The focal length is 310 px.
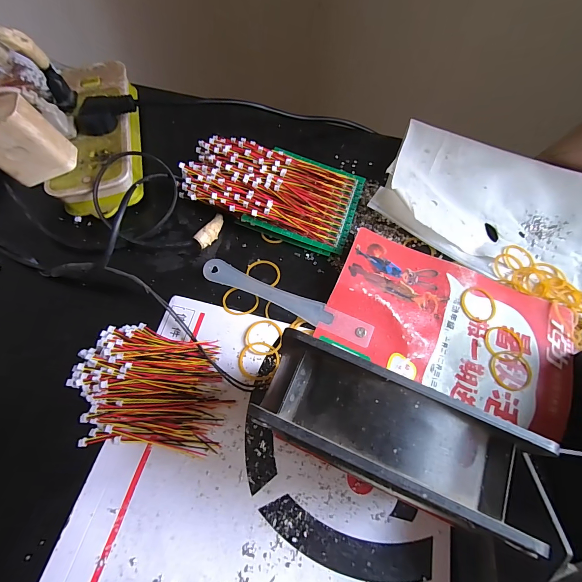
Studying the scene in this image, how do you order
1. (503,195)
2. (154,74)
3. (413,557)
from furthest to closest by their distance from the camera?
(154,74) > (503,195) > (413,557)

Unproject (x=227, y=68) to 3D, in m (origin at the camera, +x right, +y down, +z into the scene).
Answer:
(-0.175, -0.610, 0.864)

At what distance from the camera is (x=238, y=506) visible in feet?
0.687

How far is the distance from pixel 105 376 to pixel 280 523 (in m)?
0.159

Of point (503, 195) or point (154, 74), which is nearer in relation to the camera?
point (503, 195)

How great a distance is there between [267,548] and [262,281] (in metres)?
0.192

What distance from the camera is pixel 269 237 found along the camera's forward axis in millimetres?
309

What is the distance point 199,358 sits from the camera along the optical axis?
0.800ft

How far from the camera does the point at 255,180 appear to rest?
11.66 inches

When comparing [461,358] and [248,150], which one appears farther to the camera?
[248,150]

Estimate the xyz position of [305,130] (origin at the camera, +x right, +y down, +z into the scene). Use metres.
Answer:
(0.018, -0.190, 0.374)

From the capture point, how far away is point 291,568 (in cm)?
19.7

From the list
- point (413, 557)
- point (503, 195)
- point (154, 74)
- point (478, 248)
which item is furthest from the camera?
point (154, 74)

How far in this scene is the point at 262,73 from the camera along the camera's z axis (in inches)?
34.95

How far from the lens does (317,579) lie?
0.643 ft

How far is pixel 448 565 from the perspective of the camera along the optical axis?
20.1 cm

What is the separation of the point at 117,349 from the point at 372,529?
216 mm

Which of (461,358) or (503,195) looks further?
(503,195)

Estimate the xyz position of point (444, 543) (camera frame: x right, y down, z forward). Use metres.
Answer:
(0.100, 0.166, 0.206)

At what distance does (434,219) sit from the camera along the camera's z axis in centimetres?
29.7

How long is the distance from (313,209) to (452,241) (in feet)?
0.441

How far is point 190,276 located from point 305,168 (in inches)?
6.06

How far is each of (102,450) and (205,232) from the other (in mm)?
187
